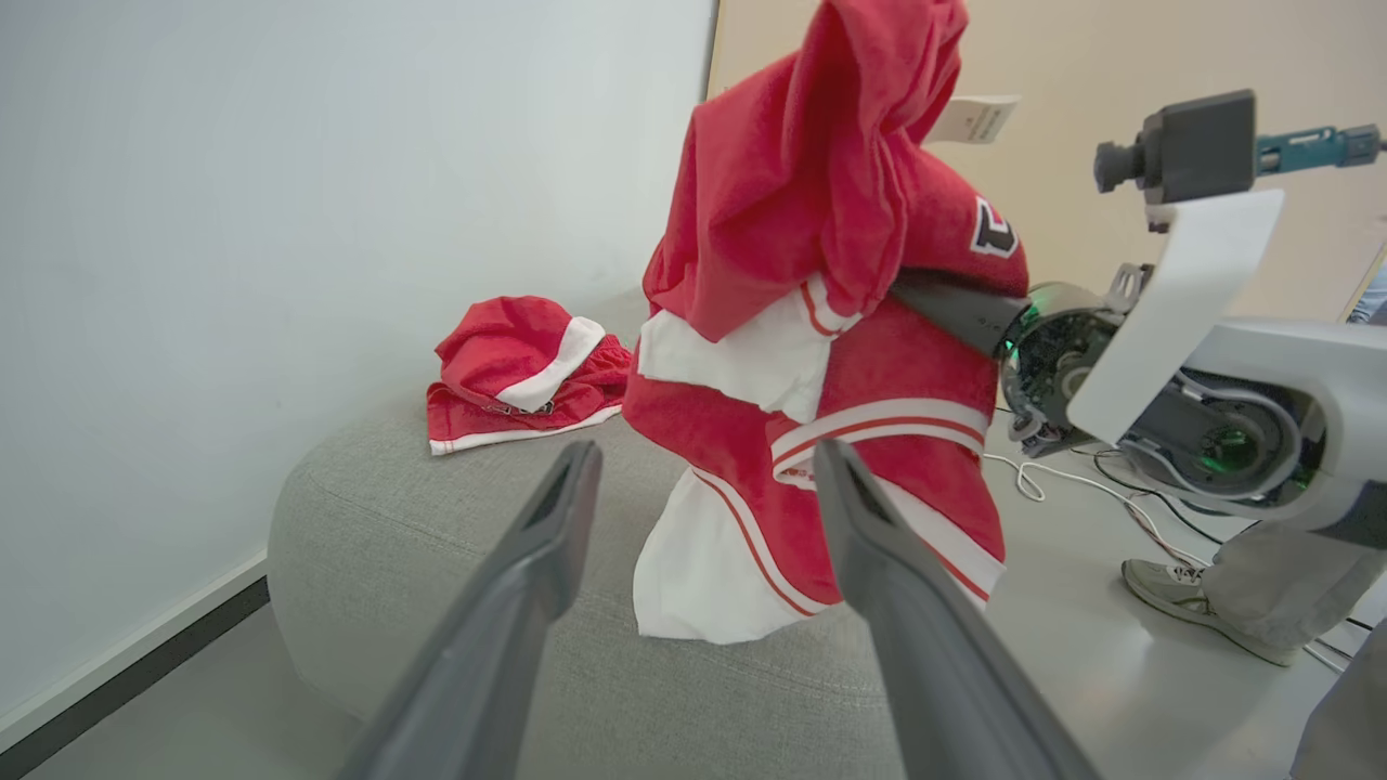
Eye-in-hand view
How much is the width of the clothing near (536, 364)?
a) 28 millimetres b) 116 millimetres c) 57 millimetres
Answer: b
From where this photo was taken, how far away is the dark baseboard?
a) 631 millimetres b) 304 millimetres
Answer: a
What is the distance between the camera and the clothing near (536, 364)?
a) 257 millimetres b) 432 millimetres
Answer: b
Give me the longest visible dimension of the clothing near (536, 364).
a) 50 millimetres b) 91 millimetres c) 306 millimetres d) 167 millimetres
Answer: d
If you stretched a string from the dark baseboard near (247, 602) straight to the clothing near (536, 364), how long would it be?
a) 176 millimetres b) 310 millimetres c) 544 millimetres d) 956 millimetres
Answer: c
